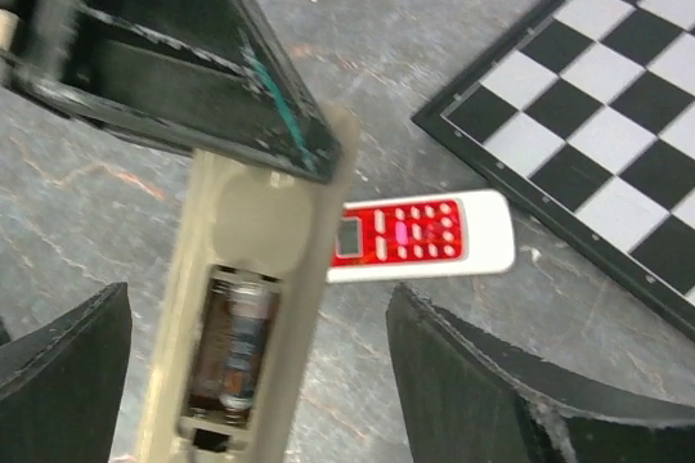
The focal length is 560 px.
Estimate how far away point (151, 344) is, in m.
0.407
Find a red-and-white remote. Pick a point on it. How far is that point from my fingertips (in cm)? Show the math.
Where the fingertips would meet: pixel (258, 293), depth ≈ 15.0 cm
Red-and-white remote: pixel (433, 236), depth ≈ 35.8 cm
Forward = object depth − fingertip depth = 35.8 − 15.0 = 20.8 cm
Right of the fingertips ≈ 11.0 cm
Down from the fingertips ≈ -1.3 cm
Distance = √(forward² + right² + down²) = √(20.8² + 11.0² + (-1.3)²) = 23.6 cm
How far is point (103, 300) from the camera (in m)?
0.126
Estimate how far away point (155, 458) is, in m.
0.175
